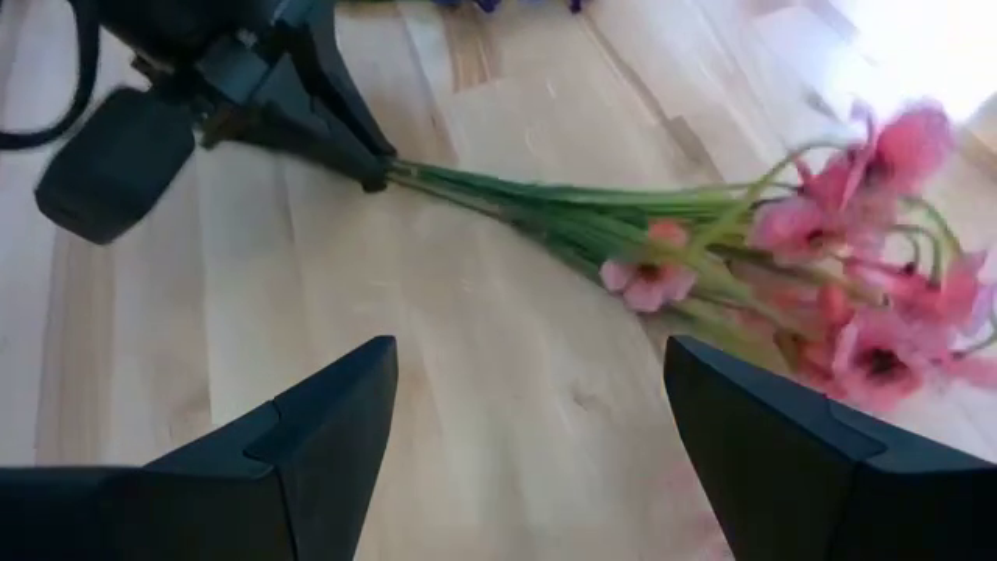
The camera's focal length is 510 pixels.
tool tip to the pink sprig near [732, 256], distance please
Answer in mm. 120 millimetres.
